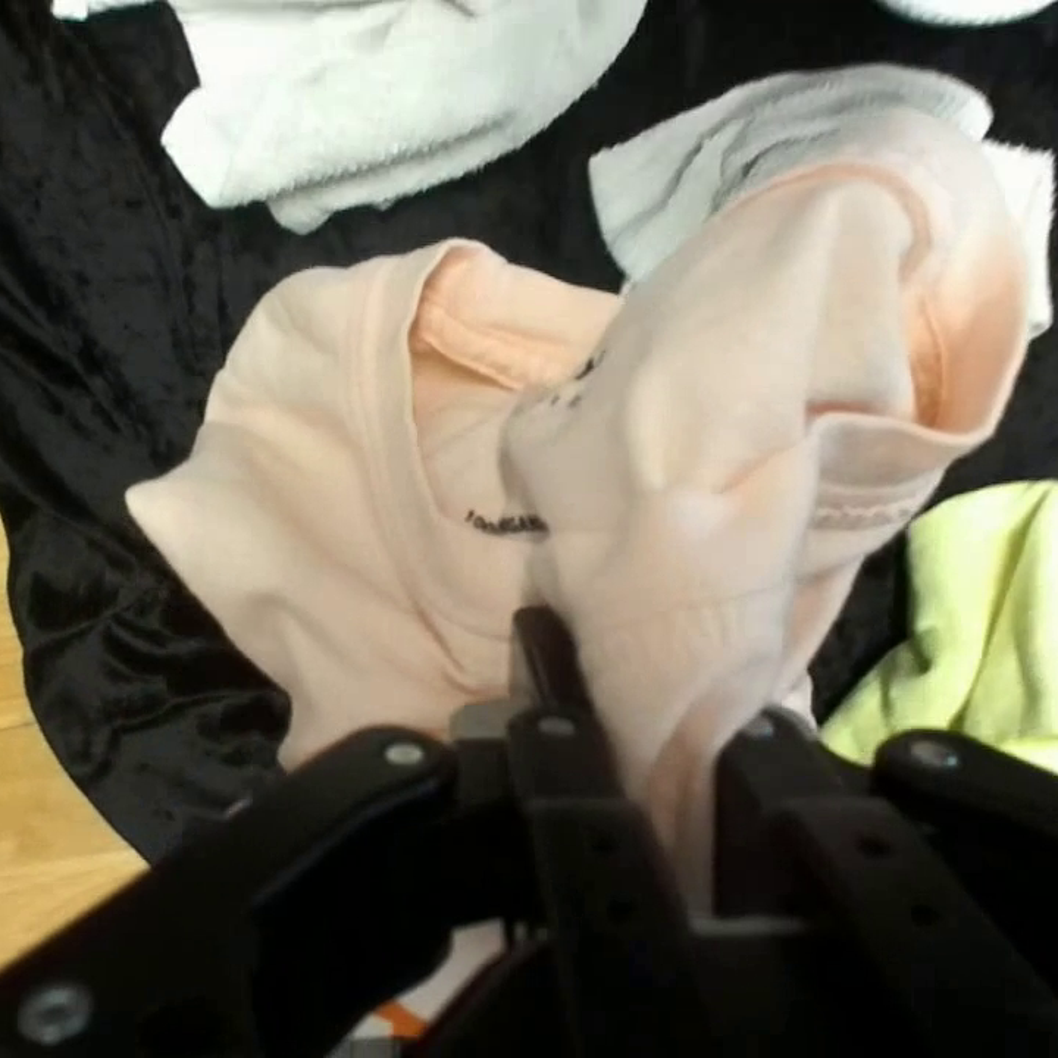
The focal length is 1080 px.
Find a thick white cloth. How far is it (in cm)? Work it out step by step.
Location: (365, 97)
Edges: (172, 116), (557, 116)
Size in pixels = 557 - 172 = 385 px
True size ~ 16.0 cm
Distance = focal length * true size / size in pixels = 1080 * 16.0 / 385 = 44.9 cm
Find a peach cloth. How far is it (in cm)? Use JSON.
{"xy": [501, 438], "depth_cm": 17.1}
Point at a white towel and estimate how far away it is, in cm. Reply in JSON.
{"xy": [670, 174], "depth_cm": 47.4}
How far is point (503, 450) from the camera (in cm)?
16.9
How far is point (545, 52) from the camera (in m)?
0.434
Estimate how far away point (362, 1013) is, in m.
0.114
